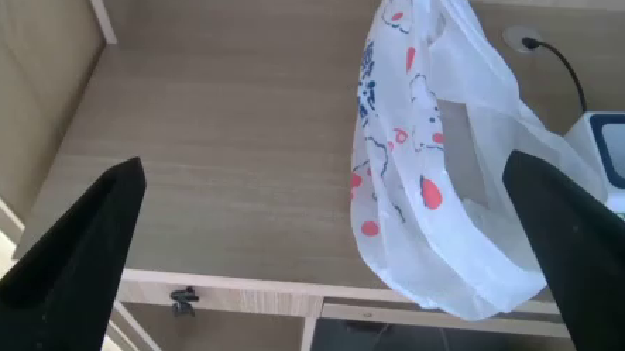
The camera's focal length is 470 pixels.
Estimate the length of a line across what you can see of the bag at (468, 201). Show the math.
Real size ≈ 27.4 cm
Edge pixels: (363, 54), (535, 294)
Size in the image = √((535 - 363)² + (294 - 54)²) = 295 px
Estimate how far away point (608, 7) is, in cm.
66.1
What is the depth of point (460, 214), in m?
0.355
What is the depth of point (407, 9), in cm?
44.8
